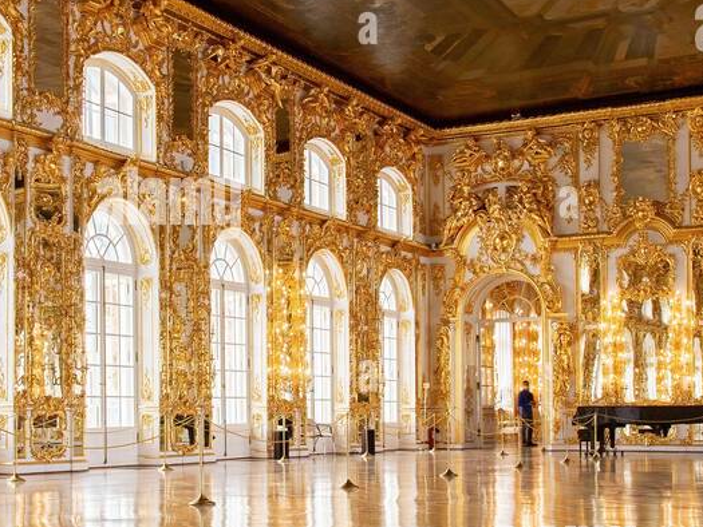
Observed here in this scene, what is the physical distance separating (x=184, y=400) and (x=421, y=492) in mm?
7728

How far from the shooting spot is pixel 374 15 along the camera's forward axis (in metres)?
23.3

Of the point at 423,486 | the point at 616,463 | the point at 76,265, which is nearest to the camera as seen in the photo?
the point at 423,486

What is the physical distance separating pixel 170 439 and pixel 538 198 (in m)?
13.2

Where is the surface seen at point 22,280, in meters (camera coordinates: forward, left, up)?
(17.20, 4.70, -0.24)

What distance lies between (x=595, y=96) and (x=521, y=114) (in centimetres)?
179

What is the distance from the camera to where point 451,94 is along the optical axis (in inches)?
1149

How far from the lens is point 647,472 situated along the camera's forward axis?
62.0 feet

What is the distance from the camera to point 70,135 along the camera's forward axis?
18265 millimetres

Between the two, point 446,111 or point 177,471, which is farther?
point 446,111

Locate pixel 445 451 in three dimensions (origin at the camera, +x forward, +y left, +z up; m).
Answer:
(28.12, -2.04, -4.21)

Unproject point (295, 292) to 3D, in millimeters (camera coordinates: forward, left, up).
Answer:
(24413, 1128, -570)

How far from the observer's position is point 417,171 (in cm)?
3116

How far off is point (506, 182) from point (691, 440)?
726 centimetres

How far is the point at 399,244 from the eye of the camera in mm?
29582

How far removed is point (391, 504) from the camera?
12.0 metres

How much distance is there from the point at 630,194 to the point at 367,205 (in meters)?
6.07

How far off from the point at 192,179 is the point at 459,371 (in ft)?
37.4

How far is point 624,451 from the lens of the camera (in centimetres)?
2814

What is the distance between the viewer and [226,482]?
15821 mm

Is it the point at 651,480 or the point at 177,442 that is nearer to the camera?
the point at 651,480

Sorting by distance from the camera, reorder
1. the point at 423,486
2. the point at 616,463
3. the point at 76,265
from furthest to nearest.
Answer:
the point at 616,463, the point at 76,265, the point at 423,486

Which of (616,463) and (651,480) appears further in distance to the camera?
(616,463)
